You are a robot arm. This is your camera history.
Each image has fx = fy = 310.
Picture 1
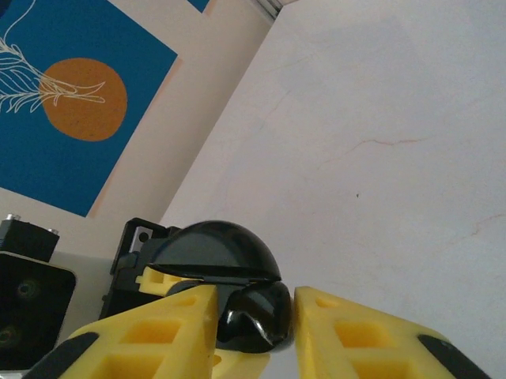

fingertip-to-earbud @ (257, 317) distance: 0.005 metres
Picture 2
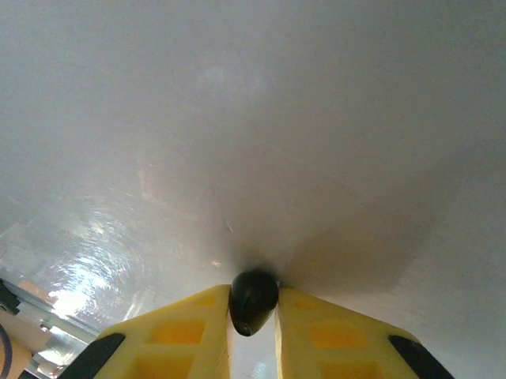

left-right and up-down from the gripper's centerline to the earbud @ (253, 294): 0.001 metres left, then 0.011 metres up
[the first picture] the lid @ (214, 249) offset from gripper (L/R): 0.013 metres left
